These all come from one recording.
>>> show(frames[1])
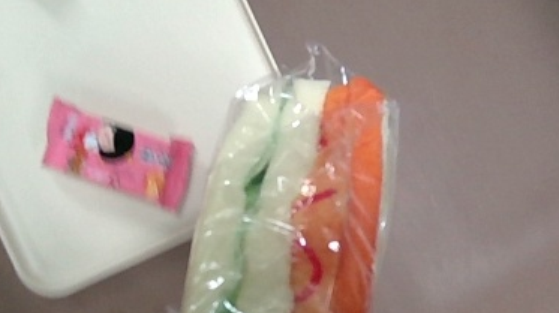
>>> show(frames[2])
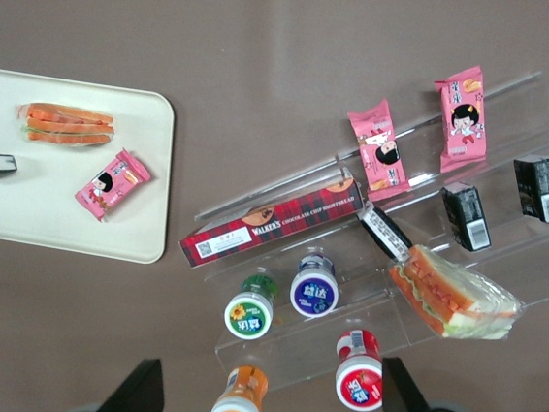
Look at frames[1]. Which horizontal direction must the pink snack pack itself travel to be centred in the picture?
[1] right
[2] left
[1] right
